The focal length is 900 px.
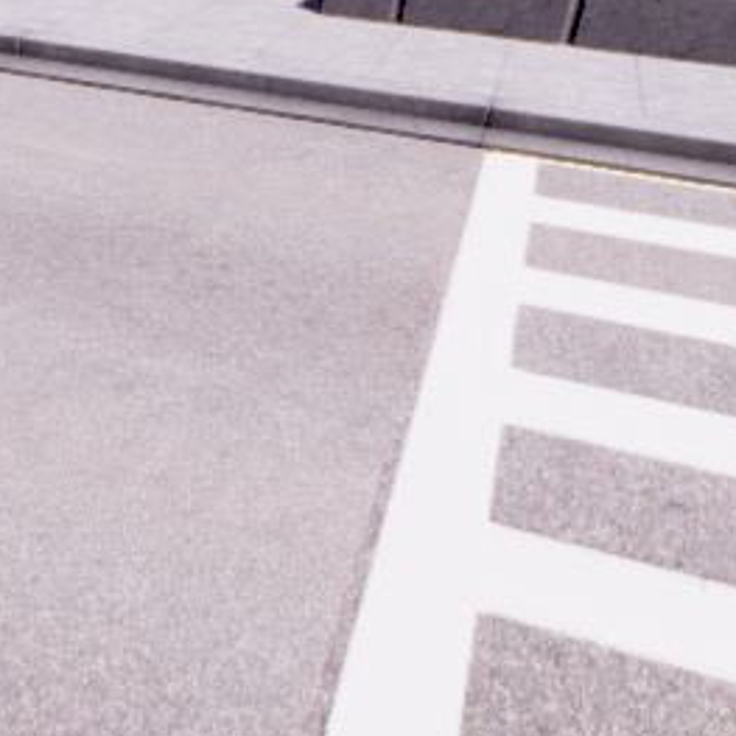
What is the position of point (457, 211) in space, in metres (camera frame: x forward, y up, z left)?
(7.41, 1.23, -0.63)

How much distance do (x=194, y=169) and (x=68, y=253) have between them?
6.13 feet

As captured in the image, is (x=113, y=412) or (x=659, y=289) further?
(x=659, y=289)

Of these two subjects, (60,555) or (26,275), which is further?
(26,275)

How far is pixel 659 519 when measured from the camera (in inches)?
180

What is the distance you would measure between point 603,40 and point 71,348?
27.4 ft

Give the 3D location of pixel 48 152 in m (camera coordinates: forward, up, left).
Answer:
(7.39, 1.86, 2.77)

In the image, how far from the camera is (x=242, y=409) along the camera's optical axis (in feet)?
15.6

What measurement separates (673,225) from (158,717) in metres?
6.01

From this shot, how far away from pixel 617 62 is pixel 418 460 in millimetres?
7662

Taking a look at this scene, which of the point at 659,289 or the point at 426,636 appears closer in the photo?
the point at 426,636

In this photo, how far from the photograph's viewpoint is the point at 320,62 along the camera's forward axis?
9622 mm

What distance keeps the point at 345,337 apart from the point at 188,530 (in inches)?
77.3

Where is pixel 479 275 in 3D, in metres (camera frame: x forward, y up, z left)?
(6.50, 0.63, -0.71)

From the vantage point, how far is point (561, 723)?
347cm

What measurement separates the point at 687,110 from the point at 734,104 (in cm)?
64

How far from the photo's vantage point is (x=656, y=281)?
6.80 m

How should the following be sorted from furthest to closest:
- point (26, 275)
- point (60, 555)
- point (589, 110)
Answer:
1. point (589, 110)
2. point (26, 275)
3. point (60, 555)

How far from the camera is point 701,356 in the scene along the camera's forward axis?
5974 mm

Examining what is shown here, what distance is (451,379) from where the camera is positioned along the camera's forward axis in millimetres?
5330

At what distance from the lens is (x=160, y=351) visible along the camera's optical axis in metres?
5.10

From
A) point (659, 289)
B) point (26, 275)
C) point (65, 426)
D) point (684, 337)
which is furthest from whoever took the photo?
point (659, 289)

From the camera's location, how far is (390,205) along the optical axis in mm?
7338
